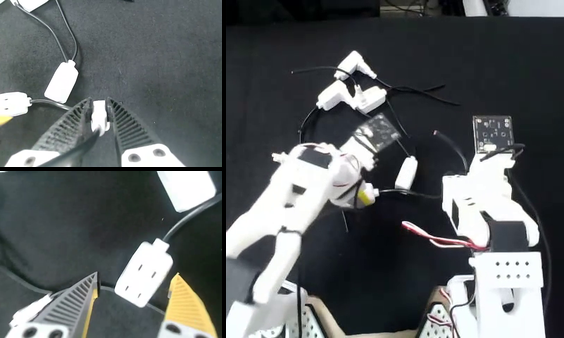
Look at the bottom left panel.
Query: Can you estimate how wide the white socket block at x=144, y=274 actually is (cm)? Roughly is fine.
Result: Close to 3cm.
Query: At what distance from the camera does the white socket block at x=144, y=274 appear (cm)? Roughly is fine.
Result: I'd estimate 13cm.
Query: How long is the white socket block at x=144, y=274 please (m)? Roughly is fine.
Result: around 0.06m
